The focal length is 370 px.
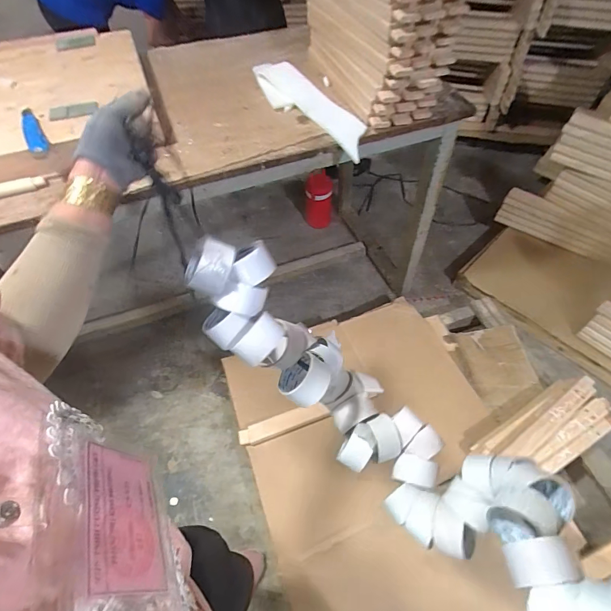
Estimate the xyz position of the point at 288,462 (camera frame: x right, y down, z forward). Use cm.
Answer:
(-4.8, 44.8, 105.3)

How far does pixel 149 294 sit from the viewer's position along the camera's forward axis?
1614 millimetres

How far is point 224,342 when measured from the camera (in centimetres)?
57.9

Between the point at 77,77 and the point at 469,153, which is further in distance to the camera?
the point at 469,153

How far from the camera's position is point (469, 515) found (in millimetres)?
576

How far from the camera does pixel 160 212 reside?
180.9 cm

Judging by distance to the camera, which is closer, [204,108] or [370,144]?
[370,144]

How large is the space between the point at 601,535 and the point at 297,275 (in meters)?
1.363

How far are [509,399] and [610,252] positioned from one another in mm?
913

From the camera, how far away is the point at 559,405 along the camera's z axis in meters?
1.069

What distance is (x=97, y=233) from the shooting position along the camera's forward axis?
42.7 centimetres

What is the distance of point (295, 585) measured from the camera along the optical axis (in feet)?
3.209

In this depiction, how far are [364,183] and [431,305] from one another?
90.7 centimetres

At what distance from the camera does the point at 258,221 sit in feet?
6.300

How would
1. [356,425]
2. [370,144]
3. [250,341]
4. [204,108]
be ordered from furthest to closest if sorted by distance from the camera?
[204,108]
[370,144]
[356,425]
[250,341]

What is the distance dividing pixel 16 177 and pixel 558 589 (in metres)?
1.103

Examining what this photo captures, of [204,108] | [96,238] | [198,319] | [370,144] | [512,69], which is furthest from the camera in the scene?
[512,69]

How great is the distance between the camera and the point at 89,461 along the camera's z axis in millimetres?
209

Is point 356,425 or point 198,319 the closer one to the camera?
point 356,425

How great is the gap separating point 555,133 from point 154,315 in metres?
2.500

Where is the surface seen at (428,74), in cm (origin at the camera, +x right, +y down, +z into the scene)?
(26.8, -50.1, 78.1)

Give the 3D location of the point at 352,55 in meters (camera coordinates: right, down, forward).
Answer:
(0.114, -0.600, 0.869)

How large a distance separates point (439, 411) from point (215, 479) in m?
0.759
